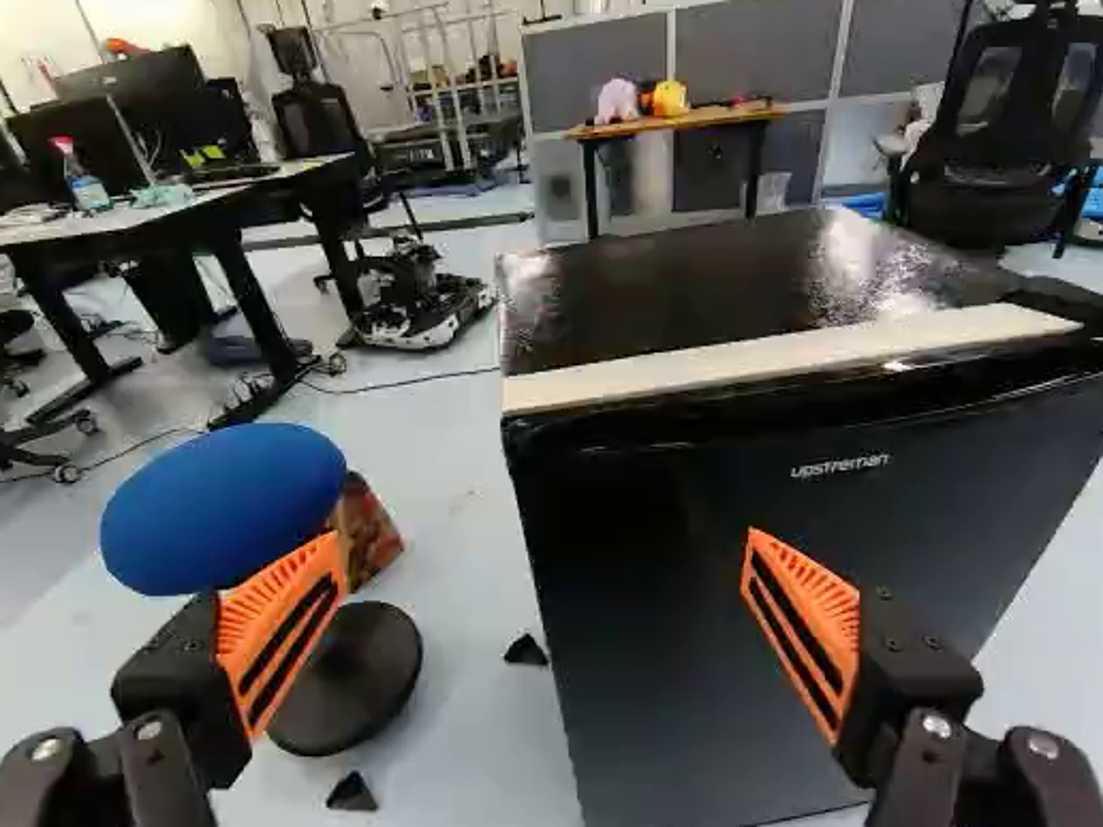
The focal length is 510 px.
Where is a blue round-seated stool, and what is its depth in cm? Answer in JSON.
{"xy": [225, 509], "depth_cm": 63.4}
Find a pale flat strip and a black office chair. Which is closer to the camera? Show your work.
Pale flat strip: pixel (796, 355), depth ~ 35.9 cm
Black office chair: pixel (999, 114), depth ~ 140.5 cm
Compare the depths: 35.9 < 140.5
Closer: pale flat strip
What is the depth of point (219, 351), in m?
2.48
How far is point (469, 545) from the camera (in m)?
1.31
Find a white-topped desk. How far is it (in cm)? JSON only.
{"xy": [90, 225], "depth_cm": 142.6}
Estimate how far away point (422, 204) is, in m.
4.74
